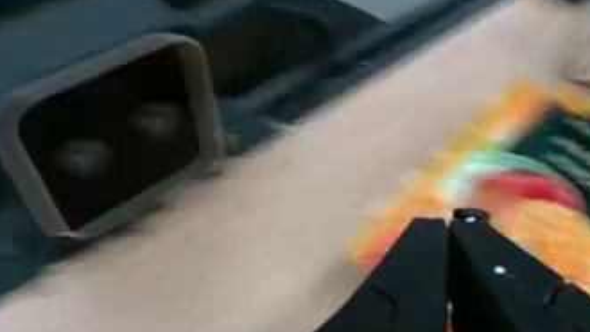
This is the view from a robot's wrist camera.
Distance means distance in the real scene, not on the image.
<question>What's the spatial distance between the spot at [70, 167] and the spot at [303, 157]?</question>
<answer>6.4cm</answer>
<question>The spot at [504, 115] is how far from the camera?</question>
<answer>15.8cm</answer>
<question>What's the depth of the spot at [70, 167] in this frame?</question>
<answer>13.5cm</answer>
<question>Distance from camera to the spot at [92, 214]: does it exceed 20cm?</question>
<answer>No</answer>
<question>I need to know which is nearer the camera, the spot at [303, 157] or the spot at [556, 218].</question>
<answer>The spot at [556, 218]</answer>
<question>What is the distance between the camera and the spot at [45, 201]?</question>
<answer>13.5cm</answer>
